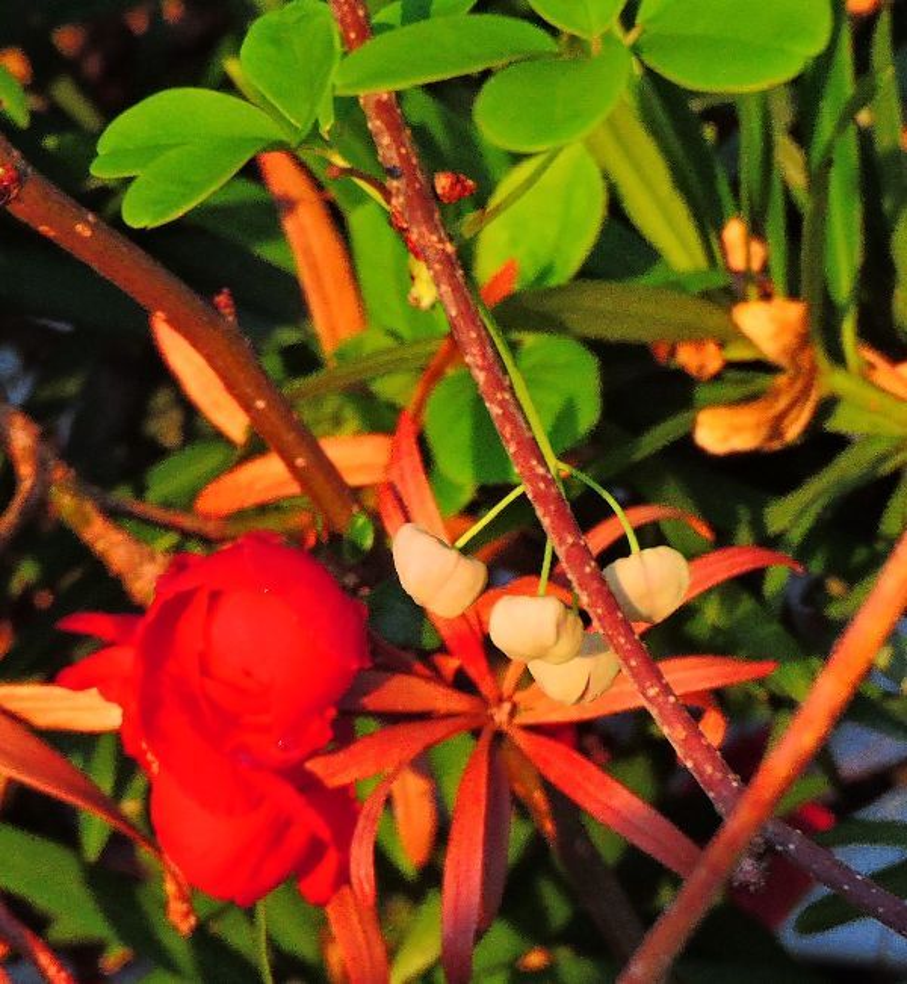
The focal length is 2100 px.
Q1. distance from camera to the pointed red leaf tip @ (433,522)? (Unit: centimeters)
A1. 19.2 centimeters

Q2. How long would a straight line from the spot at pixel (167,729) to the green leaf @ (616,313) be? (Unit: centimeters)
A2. 5.6 centimeters

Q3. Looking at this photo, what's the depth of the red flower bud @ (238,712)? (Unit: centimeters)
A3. 18.2 centimeters

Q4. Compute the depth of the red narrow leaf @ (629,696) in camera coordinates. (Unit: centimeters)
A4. 19.3 centimeters

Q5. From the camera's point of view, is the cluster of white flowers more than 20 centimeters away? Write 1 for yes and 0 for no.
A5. 0

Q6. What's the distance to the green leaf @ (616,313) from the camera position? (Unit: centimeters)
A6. 19.5 centimeters

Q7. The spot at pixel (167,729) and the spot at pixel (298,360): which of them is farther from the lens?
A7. the spot at pixel (298,360)

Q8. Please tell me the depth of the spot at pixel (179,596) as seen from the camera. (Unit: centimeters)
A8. 18.3 centimeters

